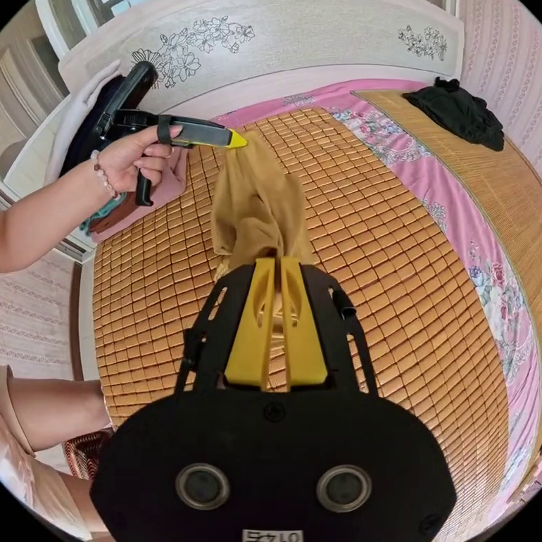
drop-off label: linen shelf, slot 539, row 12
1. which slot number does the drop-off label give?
The label gives slot 539.
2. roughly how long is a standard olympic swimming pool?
An olympic swimming pool is 50 metres long.
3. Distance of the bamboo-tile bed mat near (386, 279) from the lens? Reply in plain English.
The bamboo-tile bed mat near (386, 279) sits about 30.5 centimetres away.
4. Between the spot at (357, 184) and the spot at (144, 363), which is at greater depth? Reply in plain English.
The more distant is the spot at (357, 184).
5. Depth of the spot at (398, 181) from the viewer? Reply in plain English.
I'd say 36.5 centimetres.
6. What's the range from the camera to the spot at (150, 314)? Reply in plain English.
The depth is 34.6 centimetres.
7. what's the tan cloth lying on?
the tiled bed mat
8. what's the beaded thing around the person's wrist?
a bracelet
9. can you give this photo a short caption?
A hand-held gripper and a person's hand with a yellow-tipped tool work on a tan cloth on a bed.
